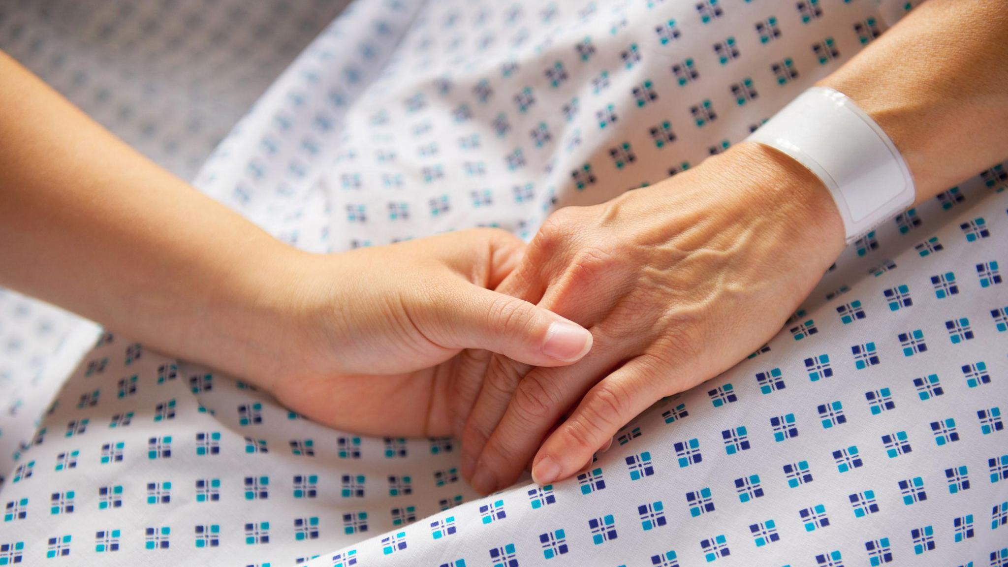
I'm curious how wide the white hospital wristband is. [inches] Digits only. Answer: 1.1
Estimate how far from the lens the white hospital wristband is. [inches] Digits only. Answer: 12.1
